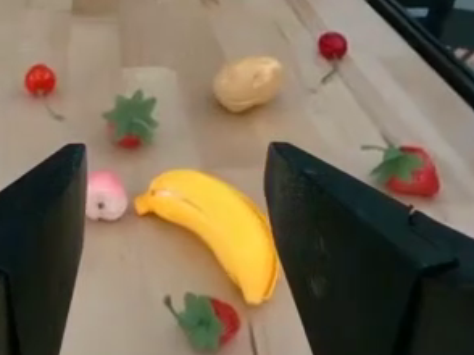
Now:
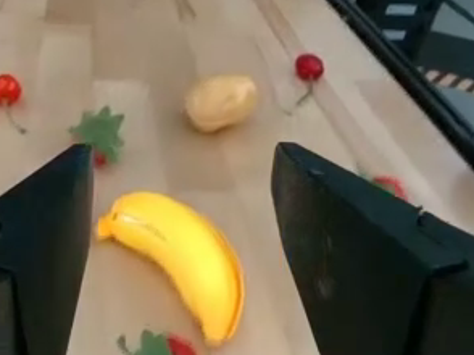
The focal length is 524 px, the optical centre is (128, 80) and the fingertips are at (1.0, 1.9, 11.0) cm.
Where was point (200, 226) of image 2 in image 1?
[235, 199]
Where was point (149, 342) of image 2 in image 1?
[192, 304]
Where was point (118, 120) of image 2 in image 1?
[151, 103]
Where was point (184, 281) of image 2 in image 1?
[222, 250]
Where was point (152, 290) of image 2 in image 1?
[193, 257]
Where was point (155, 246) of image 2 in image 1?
[193, 218]
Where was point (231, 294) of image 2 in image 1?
[267, 261]
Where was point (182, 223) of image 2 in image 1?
[218, 197]
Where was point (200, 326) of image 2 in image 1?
[240, 289]
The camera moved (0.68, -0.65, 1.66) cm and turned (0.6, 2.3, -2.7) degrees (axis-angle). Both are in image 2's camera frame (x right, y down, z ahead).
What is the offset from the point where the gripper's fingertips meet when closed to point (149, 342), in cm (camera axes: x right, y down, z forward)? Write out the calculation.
Same point in image 1: (192, 304)
Lens distortion: small
Without the rotation = (192, 304) rotated by (-0.6, -2.3, 2.7) degrees = (160, 312)
Parallax in y = 312 - 342 = -30 px
Pixels from centre = 312 - 80 = 232 px
Depth = (focal length · move down - pixels from centre · move ahead) / parallax = (524 · (-0.65) - 232 · 1.66) / (-30) = (-340.6 - 385.12) / (-30) = -725.72 / (-30) = 24.2 cm
Right of the camera = (x - centre x) · depth / focal length = (149 - 128) · 24.2 / 524 = 1.0 cm
Down from the camera = (y - centre y) · depth / focal length = (342 - 80) · 24.2 / 524 = 12.1 cm
From the fingertips = (right, down, depth) - fingertips = (1.0, 12.1, 24.2) - (1.0, 1.9, 11.0) = (0.0, 10.2, 13.2) cm
Between the fingers? no
